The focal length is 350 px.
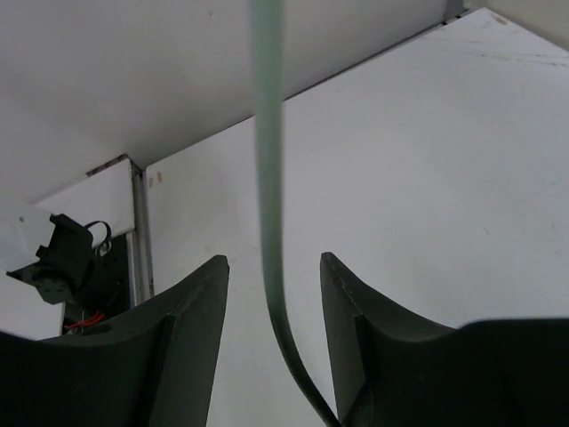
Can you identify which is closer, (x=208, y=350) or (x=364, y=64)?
(x=208, y=350)

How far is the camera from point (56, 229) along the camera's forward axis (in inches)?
16.58

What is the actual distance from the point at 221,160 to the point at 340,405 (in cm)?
55.2

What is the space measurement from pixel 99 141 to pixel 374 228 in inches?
21.73

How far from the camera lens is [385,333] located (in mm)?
66

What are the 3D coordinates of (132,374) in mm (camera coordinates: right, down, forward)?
(-26, 27, 59)

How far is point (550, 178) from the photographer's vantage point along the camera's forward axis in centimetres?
41.1

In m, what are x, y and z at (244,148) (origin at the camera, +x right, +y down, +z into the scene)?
(-0.072, -0.119, 0.614)

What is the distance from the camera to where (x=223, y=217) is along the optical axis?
1.763 feet

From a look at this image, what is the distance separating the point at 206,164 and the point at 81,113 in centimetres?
24.7

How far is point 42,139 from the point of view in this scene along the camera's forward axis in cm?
63.5

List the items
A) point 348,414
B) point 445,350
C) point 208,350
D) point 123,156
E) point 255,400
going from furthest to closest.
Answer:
1. point 123,156
2. point 255,400
3. point 208,350
4. point 348,414
5. point 445,350

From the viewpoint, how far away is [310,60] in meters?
0.71

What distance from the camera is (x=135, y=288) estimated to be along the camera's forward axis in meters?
0.51

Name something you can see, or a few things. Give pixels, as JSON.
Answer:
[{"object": "cable", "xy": [267, 133]}]

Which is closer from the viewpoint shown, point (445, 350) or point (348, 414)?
point (445, 350)

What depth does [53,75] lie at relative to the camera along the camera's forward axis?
22.37 inches

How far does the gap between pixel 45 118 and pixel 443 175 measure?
0.66 m
